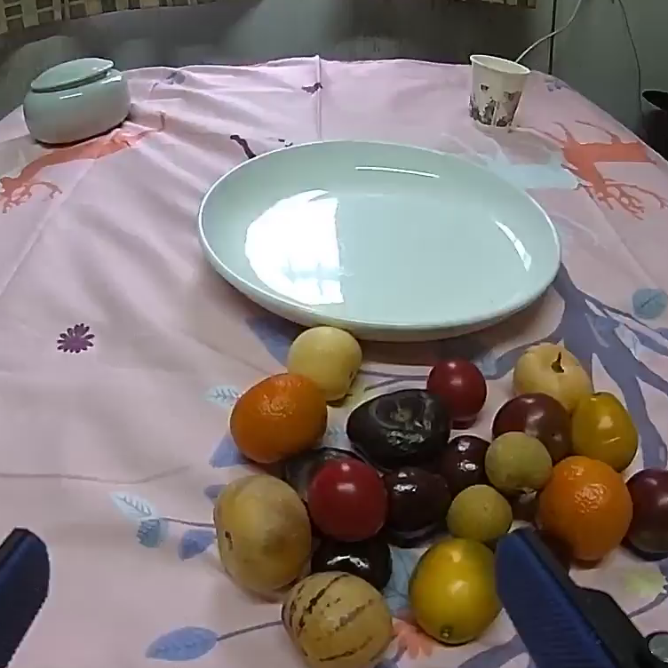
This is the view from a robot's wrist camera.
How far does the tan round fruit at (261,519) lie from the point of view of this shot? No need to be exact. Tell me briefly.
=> The range from the camera to the tan round fruit at (261,519) is 8 inches.
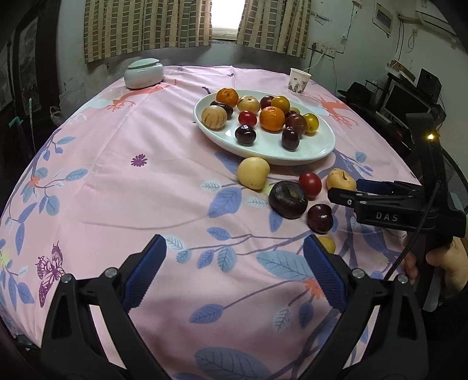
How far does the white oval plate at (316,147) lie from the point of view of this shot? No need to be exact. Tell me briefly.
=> The range from the camera to the white oval plate at (316,147) is 11 inches.
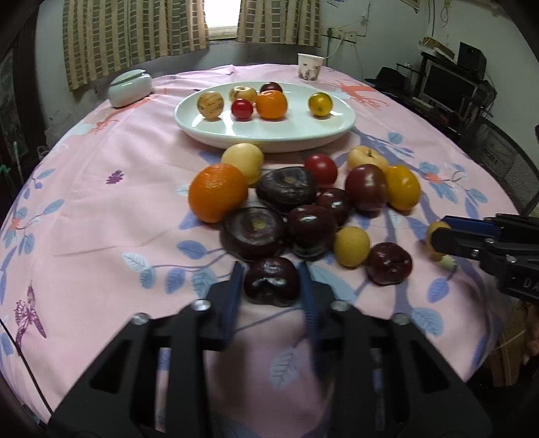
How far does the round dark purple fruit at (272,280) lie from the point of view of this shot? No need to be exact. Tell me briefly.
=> The range from the camera to the round dark purple fruit at (272,280) is 4 inches.
